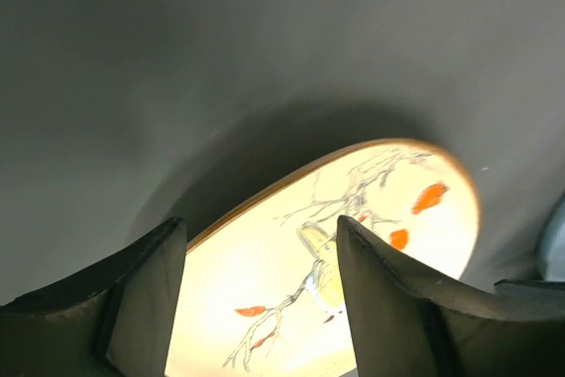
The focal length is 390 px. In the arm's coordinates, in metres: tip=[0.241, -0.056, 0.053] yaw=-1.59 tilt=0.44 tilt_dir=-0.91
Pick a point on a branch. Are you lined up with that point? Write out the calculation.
Branch: at (348, 200)
Where the gripper would land: (244, 195)
Offset right in the image ~ 0.062 m
Offset up in the image ~ -0.030 m
Image right, in the arm's axes = (cos(yaw), sin(yaw)) = (cos(-1.59), sin(-1.59)) = (-0.019, -1.000)
Image up, in the arm's axes = (-sin(yaw), cos(yaw)) = (1.000, -0.019)
Move = offset right * image right + offset up * image up = 0.062 * (-0.019, -1.000) + (-0.030) * (1.000, -0.019) = (-0.031, -0.061) m
New position = tip + move = (0.241, -0.056) + (-0.031, -0.061) = (0.210, -0.117) m
Length of the move = sqrt((-0.031)**2 + (-0.061)**2) = 0.068 m
Lined up (within 0.02 m)? 0.068 >= 0.02, so no
